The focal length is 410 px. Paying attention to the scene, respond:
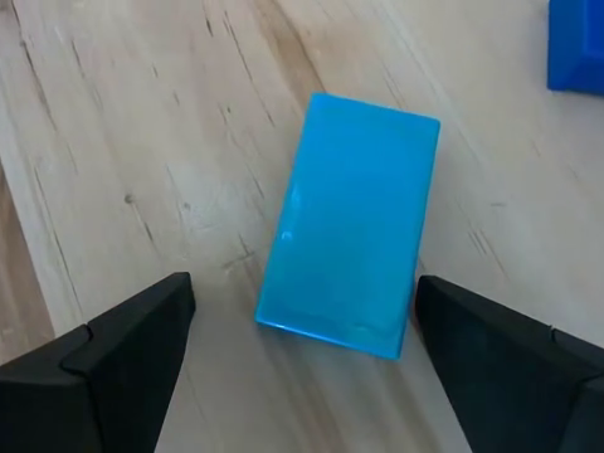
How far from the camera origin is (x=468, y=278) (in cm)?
10.8

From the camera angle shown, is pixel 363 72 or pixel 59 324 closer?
pixel 59 324

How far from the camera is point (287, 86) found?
0.374 feet

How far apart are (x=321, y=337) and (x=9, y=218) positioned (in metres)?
0.084

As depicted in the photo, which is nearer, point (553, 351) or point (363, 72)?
point (553, 351)

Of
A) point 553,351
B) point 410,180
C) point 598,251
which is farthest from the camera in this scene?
point 598,251

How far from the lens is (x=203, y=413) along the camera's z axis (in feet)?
0.307

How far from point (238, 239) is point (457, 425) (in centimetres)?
6.9

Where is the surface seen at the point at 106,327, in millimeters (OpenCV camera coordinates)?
(-36, 19, 71)

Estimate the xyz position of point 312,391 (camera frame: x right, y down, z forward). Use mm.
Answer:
(2, 39, 97)

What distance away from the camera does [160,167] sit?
0.345 ft

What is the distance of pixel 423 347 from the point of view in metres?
0.102

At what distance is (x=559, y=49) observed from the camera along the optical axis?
0.398ft

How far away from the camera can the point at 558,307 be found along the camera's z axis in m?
0.108

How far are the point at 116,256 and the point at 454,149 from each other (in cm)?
9.4

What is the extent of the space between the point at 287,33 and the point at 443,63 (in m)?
0.046

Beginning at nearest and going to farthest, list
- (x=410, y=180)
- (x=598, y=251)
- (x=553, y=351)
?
(x=553, y=351) → (x=410, y=180) → (x=598, y=251)

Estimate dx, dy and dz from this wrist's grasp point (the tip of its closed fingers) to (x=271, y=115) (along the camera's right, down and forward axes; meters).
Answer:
(-0.009, -0.050, 0.002)

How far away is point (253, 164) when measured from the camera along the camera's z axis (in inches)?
4.24

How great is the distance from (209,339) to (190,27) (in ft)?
0.286

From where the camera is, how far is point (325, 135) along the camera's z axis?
93mm

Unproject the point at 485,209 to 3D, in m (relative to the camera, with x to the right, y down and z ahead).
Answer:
(0.048, -0.004, 0.112)

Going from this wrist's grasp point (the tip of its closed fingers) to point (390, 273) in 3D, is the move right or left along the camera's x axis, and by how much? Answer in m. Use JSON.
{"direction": "right", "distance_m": 0.018}

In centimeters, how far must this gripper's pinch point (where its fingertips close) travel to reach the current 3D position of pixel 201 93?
6.3

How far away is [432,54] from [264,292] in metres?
0.086

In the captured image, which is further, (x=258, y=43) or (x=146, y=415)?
(x=258, y=43)

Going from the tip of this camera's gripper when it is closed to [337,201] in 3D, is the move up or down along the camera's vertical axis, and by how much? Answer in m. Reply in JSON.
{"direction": "up", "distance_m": 0.025}
